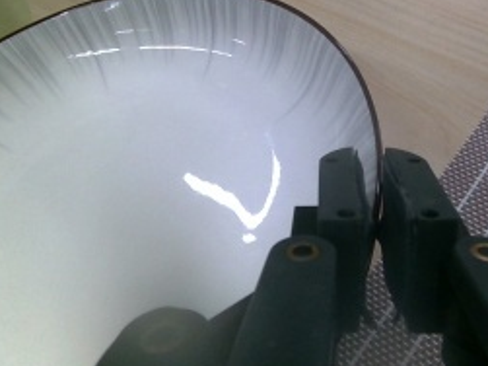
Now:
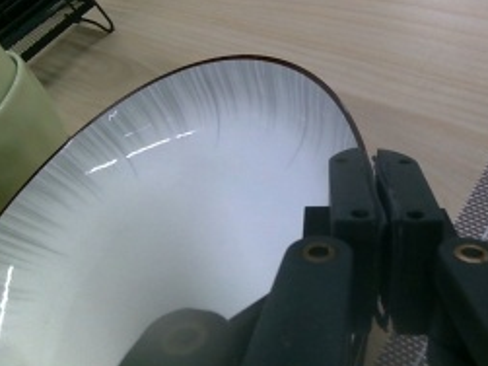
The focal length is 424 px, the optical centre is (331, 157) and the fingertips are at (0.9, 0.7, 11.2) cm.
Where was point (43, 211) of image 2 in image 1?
out of view
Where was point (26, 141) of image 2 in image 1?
out of view
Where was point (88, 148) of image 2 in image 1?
[54, 38]
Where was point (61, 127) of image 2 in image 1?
[26, 8]
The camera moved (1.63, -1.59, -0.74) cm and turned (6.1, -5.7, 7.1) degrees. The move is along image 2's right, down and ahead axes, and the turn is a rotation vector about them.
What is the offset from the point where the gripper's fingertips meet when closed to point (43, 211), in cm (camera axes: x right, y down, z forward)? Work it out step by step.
Match in image 1: out of view, so can't triangulate
Depth by eye ≈ 19.6 cm
Right of the camera = (x - centre x) * depth / focal length = (43 - 331) * 19.6 / 424 = -13.3 cm
Down from the camera = (y - centre y) * depth / focal length = (211 - 157) * 19.6 / 424 = 2.5 cm
From the fingertips = (right, down, depth) - fingertips = (-13.3, 2.5, 19.6) - (0.9, 0.7, 11.2) = (-14.2, 1.8, 8.4) cm
Would the fingertips close on that exact spot? no
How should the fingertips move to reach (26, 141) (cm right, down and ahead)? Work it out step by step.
Match in image 1: out of view, so can't triangulate
Depth by eye ≈ 22.3 cm
Right of the camera ≈ -16.2 cm
Down from the camera ≈ -0.9 cm
From the fingertips = (right, down, depth) - fingertips = (-16.2, -0.9, 22.3) - (0.9, 0.7, 11.2) = (-17.1, -1.6, 11.1) cm
Would the fingertips close on that exact spot? no
